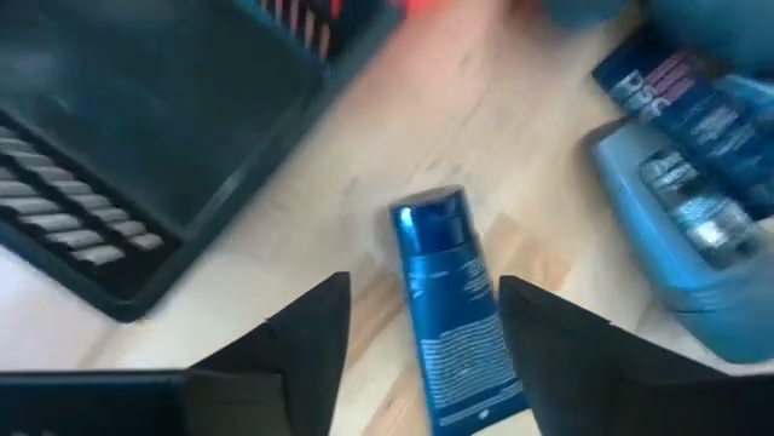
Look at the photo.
What's the distance between the gripper's fingertips and the blue tube at (450, 317)? -> Something like 0.035 meters.
What's the distance between the gripper's fingertips and the black tray at (145, 144)? -> Something like 0.110 meters.
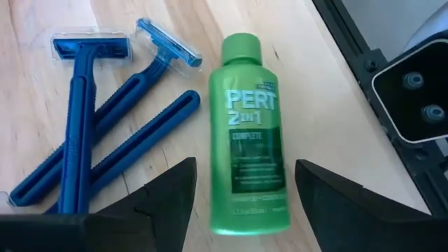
What's the distance between the gripper's fingertips and the black frame rail? -> Something like 0.104 meters.
What's the distance between the gripper's fingertips and the bright green bottle? -> Something like 0.019 meters.
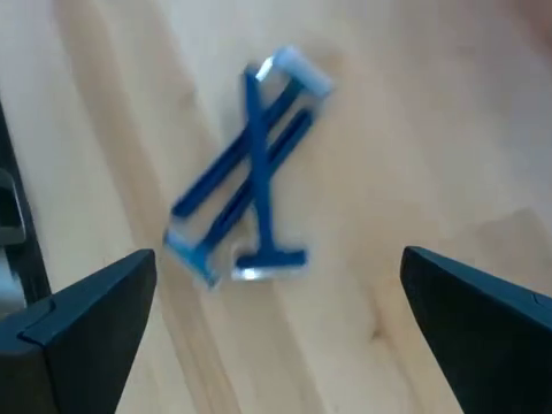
What's the distance between the gripper's fingertips and the razors at (260, 168)? -> Something like 0.108 meters.
